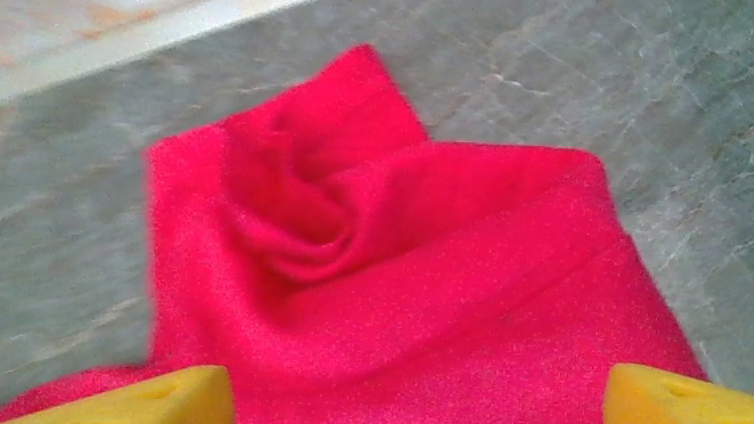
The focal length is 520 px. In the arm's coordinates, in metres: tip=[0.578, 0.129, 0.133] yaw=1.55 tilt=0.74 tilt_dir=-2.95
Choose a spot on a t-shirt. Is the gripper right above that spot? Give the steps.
T-shirt: at (410, 320)
Going straight down, the gripper lands at: (468, 363)
Gap right in the picture ≈ -0.020 m
Gap up in the picture ≈ 0.016 m
Picture right, in the arm's axes = (cos(yaw), sin(yaw)) = (cos(1.55), sin(1.55)) = (0.021, 1.000)
Picture up, in the arm's axes = (-sin(yaw), cos(yaw)) = (-1.000, 0.021)
Move = gap right × picture right + gap up × picture up = -0.020 × (0.021, 1.000) + 0.016 × (-1.000, 0.021) = (-0.016, -0.020) m
New position = tip + move = (0.578, 0.129) + (-0.016, -0.020) = (0.562, 0.109) m
Distance to move = √((-0.016)² + (-0.020)²) = 0.026 m
Lined up (within 0.02 m)? 0.026 ≥ 0.02, so no
